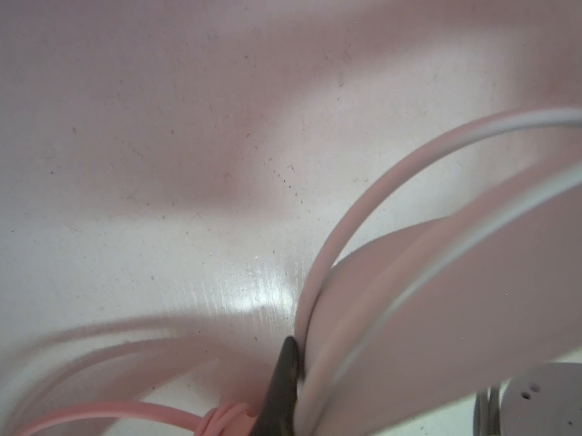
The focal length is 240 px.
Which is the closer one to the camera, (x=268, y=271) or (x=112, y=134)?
(x=112, y=134)

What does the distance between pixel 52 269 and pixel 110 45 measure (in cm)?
10.2

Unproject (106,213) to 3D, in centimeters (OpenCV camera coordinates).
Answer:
(-8.8, -0.2, 12.2)

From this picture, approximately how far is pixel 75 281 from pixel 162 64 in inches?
4.25

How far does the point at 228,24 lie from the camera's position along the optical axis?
0.350 ft

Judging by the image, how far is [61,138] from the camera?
0.365 ft

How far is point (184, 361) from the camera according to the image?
151mm

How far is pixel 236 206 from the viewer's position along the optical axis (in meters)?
0.129

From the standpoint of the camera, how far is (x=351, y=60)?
0.380 ft

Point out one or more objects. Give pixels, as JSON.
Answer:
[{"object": "headband", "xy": [481, 287]}]

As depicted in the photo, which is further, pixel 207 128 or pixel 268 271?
pixel 268 271

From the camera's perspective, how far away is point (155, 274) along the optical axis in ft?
0.438

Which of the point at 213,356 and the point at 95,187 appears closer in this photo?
the point at 95,187

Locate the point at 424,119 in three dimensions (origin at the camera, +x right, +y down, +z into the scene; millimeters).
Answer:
(72, -50, 128)

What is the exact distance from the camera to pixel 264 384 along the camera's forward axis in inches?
6.50

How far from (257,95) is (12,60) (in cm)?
9.6

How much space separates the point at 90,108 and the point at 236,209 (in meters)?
0.074

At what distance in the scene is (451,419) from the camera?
0.675ft
